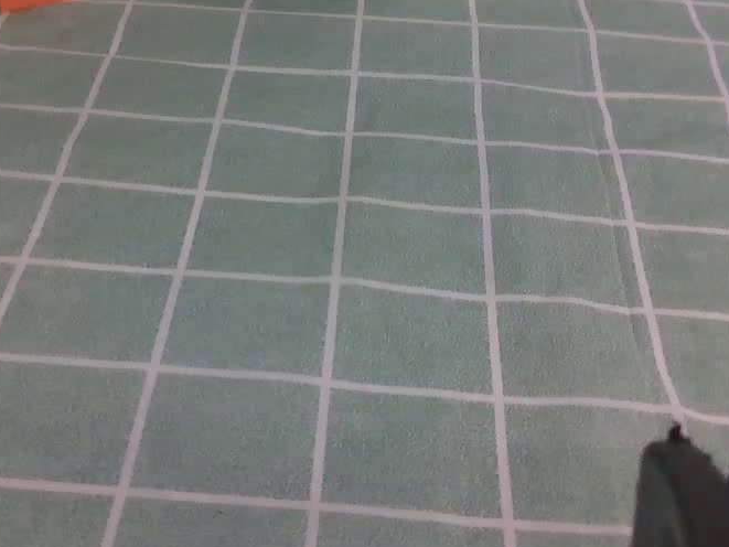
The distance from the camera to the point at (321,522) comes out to 25.1 cm.
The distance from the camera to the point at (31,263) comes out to 31.1 cm.
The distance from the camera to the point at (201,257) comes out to 31.7 cm.
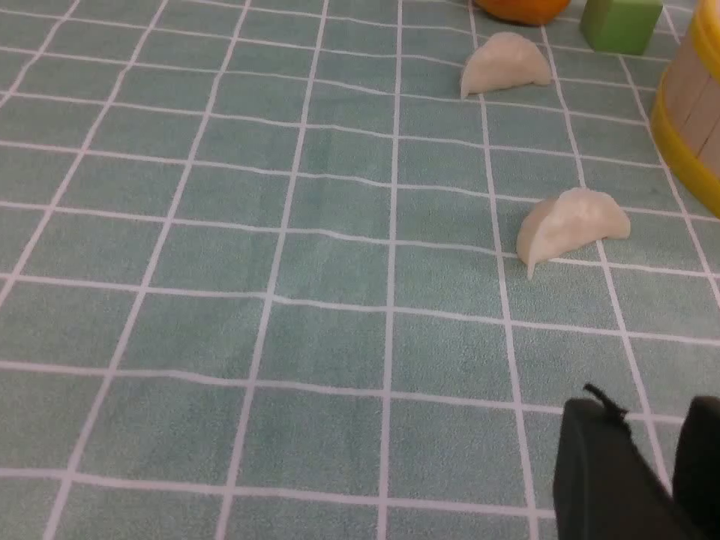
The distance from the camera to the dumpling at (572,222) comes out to 30.0 cm.
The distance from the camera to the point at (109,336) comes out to 24.8 cm.
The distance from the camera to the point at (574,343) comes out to 27.0 cm.
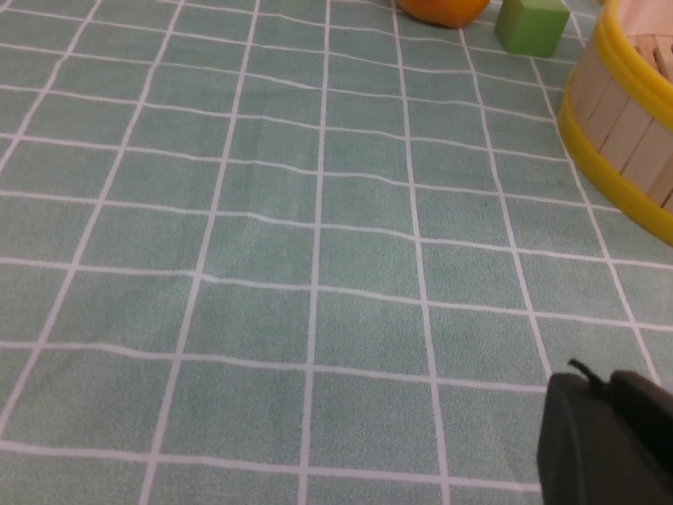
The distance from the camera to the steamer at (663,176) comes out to 31.2 cm.
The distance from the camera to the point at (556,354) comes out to 26.7 cm.
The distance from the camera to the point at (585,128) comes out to 36.0 cm.
